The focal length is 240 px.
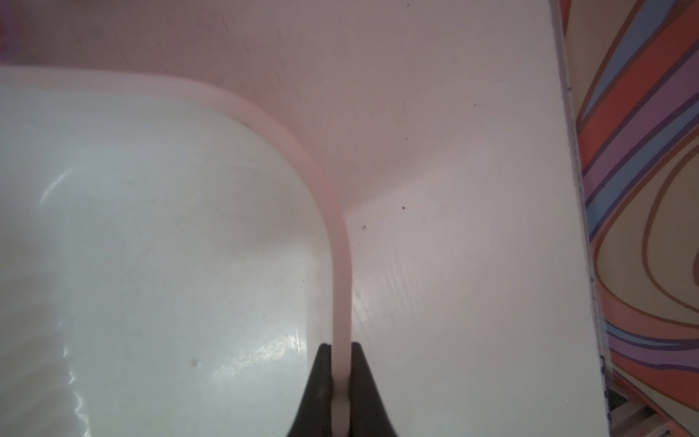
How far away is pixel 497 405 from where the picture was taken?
205mm

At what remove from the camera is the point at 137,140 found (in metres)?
0.117

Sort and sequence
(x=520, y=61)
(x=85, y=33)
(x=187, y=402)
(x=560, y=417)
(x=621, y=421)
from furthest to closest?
(x=621, y=421)
(x=560, y=417)
(x=520, y=61)
(x=187, y=402)
(x=85, y=33)

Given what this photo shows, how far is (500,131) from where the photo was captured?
0.169 m

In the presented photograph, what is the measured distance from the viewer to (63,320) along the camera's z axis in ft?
0.405

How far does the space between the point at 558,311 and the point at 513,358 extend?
0.053 metres

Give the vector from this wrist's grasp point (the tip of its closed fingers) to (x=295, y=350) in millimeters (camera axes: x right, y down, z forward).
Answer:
(-27, 26, 57)

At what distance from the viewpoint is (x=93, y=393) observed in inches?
5.19

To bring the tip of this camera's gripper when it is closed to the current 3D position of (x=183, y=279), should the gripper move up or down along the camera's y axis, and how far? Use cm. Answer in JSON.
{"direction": "up", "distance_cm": 2.0}

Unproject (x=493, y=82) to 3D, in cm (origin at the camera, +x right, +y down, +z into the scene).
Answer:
(10.4, -8.4, 16.3)

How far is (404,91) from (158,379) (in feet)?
0.695

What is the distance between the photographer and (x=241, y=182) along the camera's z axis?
13.1 cm

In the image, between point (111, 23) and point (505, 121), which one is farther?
point (505, 121)

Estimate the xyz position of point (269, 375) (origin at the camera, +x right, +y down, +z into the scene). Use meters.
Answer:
(-0.042, 0.089, 0.149)

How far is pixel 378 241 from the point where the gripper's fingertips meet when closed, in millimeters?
80

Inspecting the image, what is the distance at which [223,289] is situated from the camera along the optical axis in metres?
0.135

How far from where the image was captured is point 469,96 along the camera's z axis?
6.32 inches

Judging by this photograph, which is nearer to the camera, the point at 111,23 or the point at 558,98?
the point at 111,23

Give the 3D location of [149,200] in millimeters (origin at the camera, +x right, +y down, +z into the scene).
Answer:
(-93, -8, 121)

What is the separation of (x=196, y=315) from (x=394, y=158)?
0.471ft

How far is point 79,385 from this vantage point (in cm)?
13.0

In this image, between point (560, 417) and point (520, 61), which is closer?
point (520, 61)

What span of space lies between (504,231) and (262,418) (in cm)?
20.5

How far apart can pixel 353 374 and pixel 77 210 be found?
143 millimetres

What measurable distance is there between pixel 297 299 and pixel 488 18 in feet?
0.669

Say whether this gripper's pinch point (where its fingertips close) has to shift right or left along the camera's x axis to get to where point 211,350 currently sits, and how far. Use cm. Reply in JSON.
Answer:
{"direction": "left", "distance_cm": 7.2}

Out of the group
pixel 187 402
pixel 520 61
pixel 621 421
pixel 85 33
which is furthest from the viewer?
pixel 621 421
